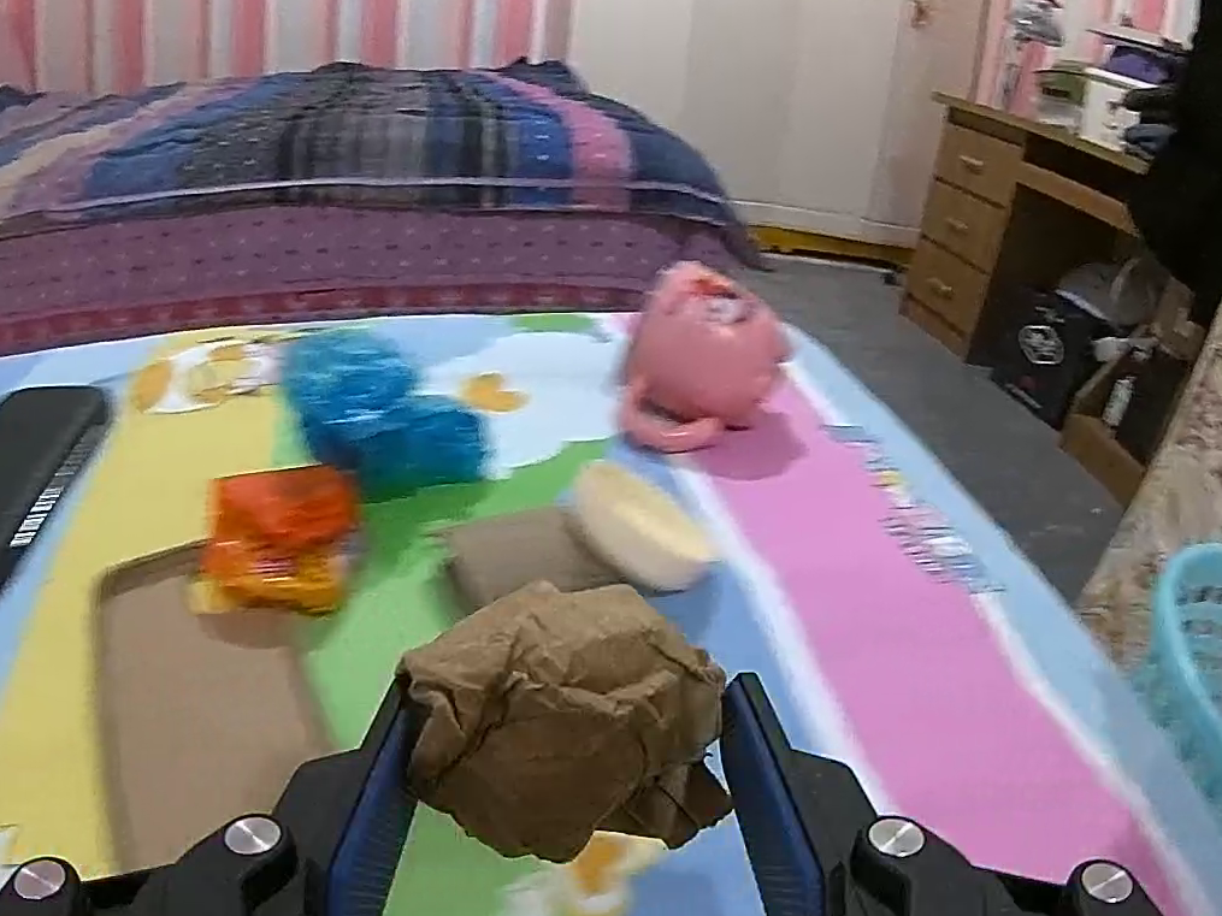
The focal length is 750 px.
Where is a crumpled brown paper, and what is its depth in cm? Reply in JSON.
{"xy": [572, 717], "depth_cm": 10.4}
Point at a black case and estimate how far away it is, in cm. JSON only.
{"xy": [0, 495], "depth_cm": 26.9}
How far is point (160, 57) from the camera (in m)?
2.219
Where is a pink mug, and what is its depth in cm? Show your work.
Position in the image: (704, 356)
Endpoints: (630, 324), (759, 413)
Apparent size = √((759 - 630)² + (413 - 324)²) = 157 px
Physical size ≈ 7.9 cm
Distance from the camera = focal length × physical size / apparent size = 750 × 7.9 / 157 = 37.7 cm
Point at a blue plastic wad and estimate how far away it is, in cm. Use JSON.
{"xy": [379, 423], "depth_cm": 28.5}
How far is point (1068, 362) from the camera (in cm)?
156.9
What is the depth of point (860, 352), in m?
1.844
